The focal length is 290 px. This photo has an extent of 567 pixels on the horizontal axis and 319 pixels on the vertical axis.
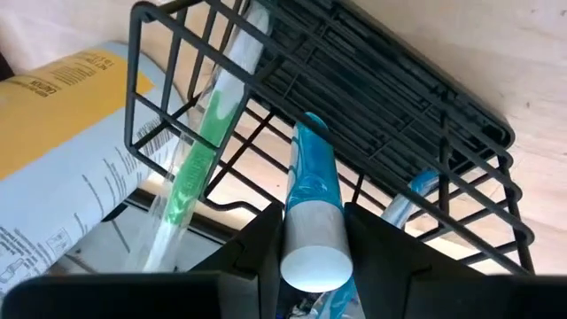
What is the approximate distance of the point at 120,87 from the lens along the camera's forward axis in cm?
19.7

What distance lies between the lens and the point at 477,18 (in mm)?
130

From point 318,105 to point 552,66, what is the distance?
0.375ft

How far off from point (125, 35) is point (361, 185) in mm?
216

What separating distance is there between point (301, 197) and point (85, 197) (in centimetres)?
14.8

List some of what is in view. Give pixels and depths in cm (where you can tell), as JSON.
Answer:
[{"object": "black wire basket", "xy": [381, 89]}, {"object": "blue toothpaste tube", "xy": [308, 173], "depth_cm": 11.3}, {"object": "wrapped green toothbrush", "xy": [204, 151]}]

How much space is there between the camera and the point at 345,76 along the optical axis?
162mm

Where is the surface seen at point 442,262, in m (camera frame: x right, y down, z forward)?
(0.034, 0.022, 0.062)

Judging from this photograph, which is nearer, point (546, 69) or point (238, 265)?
point (238, 265)

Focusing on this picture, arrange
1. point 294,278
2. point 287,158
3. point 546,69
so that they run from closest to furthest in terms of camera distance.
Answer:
point 294,278 < point 546,69 < point 287,158

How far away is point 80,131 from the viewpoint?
170 millimetres

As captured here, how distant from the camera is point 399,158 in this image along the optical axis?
0.599 ft

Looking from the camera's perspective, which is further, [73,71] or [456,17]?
[73,71]

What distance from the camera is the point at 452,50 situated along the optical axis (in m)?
0.142

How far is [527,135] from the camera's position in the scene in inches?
6.04

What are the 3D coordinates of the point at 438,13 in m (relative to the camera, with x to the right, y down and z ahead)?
(0.073, -0.071, 0.135)

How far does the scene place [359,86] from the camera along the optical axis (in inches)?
6.43

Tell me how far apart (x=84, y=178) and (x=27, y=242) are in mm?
42
